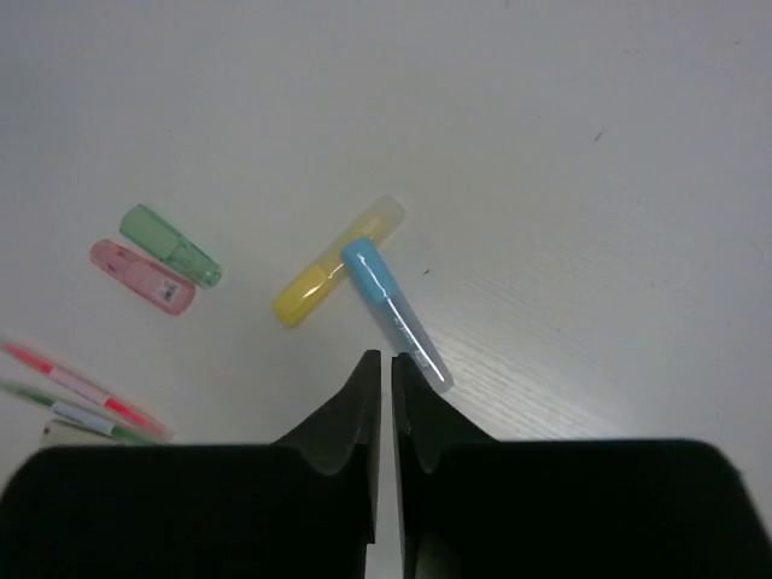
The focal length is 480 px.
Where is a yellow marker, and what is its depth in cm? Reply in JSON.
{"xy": [320, 278], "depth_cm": 33.3}
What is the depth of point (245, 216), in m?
0.354
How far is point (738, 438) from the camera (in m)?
0.309
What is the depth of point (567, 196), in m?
0.344
